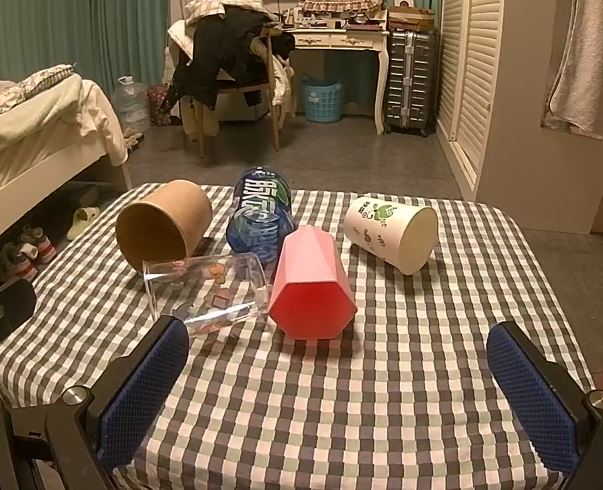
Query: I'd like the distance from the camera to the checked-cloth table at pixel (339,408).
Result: 0.24 metres
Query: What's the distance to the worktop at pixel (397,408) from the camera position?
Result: 0.23 metres
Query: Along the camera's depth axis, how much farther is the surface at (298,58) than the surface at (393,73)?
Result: 0.42 metres
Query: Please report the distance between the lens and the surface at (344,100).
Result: 2.62 metres
